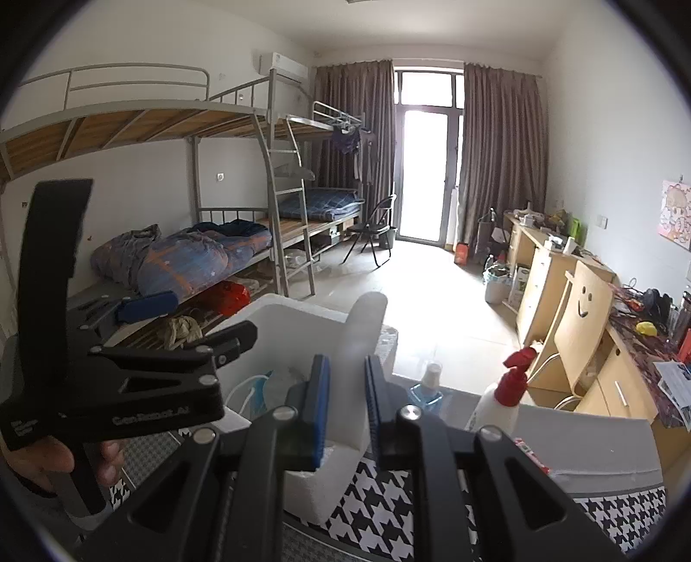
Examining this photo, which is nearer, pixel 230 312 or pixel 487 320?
pixel 230 312

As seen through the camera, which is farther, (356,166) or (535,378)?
(356,166)

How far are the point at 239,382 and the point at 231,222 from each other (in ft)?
6.332

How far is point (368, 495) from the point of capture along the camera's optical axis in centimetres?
23.4

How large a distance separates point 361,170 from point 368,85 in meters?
1.346

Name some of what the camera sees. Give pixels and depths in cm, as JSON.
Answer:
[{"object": "bunk bed", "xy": [196, 177], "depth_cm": 200.9}, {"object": "black-and-white houndstooth cloth", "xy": [379, 510], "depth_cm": 21.7}, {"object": "red trigger", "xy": [503, 396], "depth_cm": 18.3}]

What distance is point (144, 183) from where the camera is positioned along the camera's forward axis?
1576mm

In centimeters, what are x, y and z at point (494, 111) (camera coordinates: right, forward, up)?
(186.8, 235.2, 229.8)

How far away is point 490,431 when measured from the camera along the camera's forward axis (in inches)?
2.52

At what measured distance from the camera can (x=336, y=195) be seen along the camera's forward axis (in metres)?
3.346

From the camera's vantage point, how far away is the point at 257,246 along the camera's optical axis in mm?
1723

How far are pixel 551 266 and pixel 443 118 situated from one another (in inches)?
107.33

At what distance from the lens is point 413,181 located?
11.003 feet

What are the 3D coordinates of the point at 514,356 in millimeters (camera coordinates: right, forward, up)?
(129, 169, -48)

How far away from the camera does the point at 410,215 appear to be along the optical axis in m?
3.566

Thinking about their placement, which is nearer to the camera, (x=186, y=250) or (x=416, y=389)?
(x=416, y=389)

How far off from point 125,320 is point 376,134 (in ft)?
12.124

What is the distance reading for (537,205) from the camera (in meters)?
2.576
